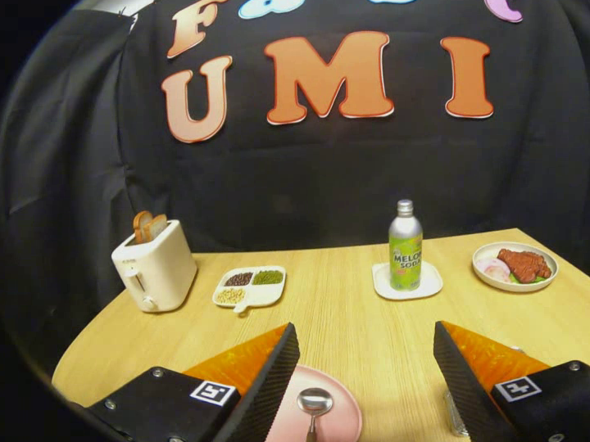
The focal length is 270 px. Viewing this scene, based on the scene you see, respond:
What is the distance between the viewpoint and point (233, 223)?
915mm

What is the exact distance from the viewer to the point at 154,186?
37.88 inches

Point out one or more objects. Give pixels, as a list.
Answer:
- pink plate (338, 424)

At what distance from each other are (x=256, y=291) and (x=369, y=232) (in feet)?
1.361

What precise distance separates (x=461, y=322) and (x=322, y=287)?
29.4 centimetres

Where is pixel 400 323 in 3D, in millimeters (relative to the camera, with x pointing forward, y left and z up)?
(390, -164, -198)

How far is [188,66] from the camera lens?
739 mm

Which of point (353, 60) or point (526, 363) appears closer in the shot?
point (526, 363)

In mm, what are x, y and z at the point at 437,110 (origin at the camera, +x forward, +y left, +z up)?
(603, -374, 356)

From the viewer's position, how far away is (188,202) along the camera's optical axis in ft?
3.090

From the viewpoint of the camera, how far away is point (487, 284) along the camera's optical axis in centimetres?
41.3

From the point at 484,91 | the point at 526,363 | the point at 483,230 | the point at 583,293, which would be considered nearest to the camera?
the point at 526,363

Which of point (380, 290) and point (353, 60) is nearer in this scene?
point (380, 290)

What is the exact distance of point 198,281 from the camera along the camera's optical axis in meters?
0.658

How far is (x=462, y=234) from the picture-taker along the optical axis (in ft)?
2.349

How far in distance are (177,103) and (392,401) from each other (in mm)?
1059

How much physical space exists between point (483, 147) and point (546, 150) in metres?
0.230

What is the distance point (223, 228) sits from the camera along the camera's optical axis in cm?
93.7
